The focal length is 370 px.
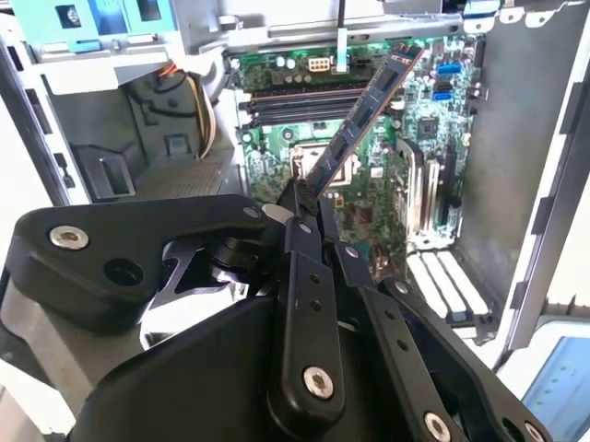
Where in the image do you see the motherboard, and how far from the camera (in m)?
[369,197], 0.420 m

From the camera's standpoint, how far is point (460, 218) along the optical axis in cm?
43.5

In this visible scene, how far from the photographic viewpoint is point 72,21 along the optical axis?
0.643 feet

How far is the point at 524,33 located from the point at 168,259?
0.324 m

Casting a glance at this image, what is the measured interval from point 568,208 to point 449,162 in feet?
0.510

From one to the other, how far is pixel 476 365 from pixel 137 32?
218mm

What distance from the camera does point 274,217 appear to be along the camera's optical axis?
5.06 inches

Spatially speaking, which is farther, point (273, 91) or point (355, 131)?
point (273, 91)

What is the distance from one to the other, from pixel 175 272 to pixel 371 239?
37.7 centimetres

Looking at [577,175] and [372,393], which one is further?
[577,175]

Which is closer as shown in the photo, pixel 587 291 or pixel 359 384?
pixel 359 384

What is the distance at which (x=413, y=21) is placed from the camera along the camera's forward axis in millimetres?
337

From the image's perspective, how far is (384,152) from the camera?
0.385 metres

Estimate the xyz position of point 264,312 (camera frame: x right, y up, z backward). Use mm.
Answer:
(-7, -21, -83)

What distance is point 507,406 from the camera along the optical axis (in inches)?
3.15

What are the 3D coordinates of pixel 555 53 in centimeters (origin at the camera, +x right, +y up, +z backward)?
(17.5, 11.2, -24.2)

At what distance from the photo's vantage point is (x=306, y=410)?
0.188 ft

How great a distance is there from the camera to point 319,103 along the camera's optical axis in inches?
14.13
